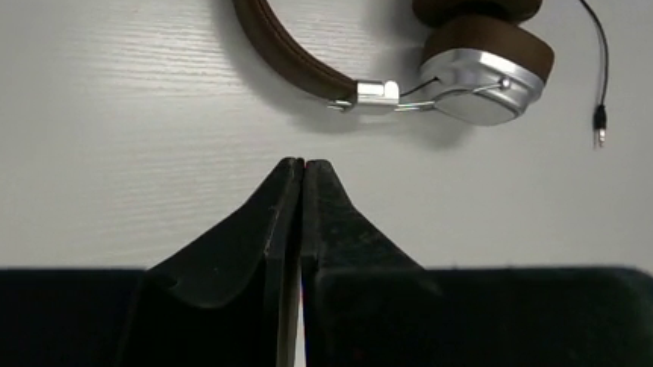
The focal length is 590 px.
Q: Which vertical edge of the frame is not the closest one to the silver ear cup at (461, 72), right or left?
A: left
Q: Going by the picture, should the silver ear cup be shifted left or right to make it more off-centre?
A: right
